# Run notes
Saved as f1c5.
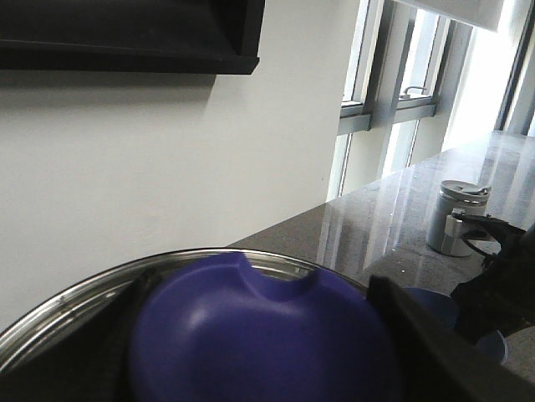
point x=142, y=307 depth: 8.7 cm.
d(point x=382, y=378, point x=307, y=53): 67.2 cm.
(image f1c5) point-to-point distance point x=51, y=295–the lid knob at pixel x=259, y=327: 46.3 cm.
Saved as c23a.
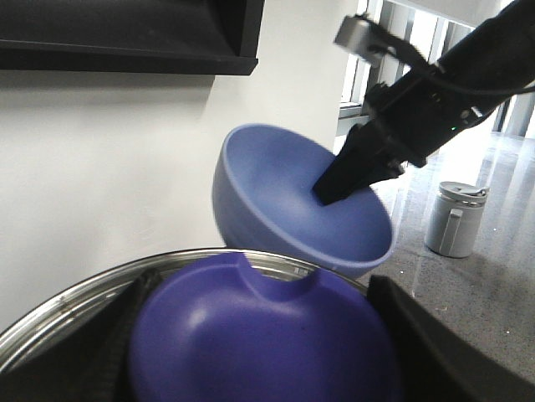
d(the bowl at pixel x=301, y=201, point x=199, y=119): 25.9 cm.
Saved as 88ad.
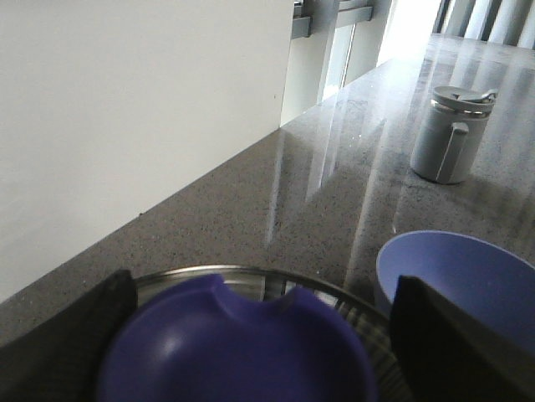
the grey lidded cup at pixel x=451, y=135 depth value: 55.9 cm.
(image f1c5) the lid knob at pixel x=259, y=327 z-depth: 9.1 cm.
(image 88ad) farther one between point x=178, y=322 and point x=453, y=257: Point x=453, y=257.
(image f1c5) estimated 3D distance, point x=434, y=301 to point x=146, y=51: 44.0 cm.
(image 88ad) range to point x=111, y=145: 38.6 cm.
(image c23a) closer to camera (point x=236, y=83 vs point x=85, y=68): Point x=85, y=68.
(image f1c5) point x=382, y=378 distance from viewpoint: 8.3 cm.
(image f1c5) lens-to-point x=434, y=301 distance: 51.8 cm.
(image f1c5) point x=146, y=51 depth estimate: 39.9 cm.
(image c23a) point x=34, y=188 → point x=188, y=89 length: 21.6 cm.
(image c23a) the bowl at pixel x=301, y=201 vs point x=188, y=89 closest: The bowl at pixel x=301, y=201.
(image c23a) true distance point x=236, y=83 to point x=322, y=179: 29.1 cm.
